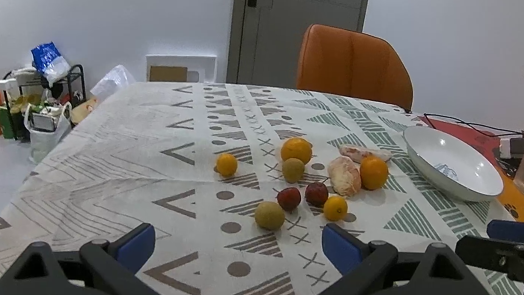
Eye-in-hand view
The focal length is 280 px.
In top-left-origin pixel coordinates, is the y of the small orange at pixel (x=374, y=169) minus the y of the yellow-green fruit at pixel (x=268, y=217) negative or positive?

negative

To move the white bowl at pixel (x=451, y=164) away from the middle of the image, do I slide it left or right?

right

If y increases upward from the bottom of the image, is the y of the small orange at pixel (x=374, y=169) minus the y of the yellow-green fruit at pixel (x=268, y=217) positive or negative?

positive

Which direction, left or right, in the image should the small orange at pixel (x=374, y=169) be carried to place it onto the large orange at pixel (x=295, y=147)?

left

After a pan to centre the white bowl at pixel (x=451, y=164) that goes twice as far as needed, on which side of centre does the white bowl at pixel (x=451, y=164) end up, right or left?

left

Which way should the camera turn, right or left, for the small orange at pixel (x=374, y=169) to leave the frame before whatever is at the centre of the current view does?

left

